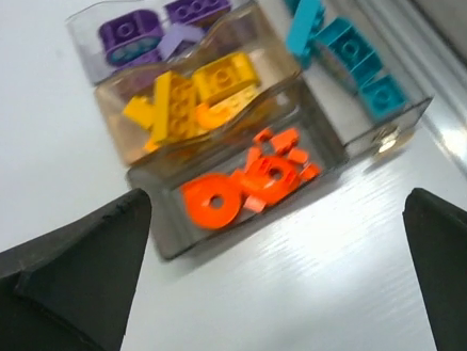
Looking at the image, how far left or right of the fingertips is the yellow lego located at column 230, row 74?
Answer:
4.5 cm left.
Depth estimate for the yellow-orange lego located at column 139, row 111, please.
Answer:
Around 37.4 cm.
Before grasping the purple lego located at column 197, row 10, does the gripper need to go left? Yes or no?
Answer:
Yes.
Does the end effector have to travel left to line up with the purple brick located at column 181, row 36? Yes or no?
Answer:
Yes.
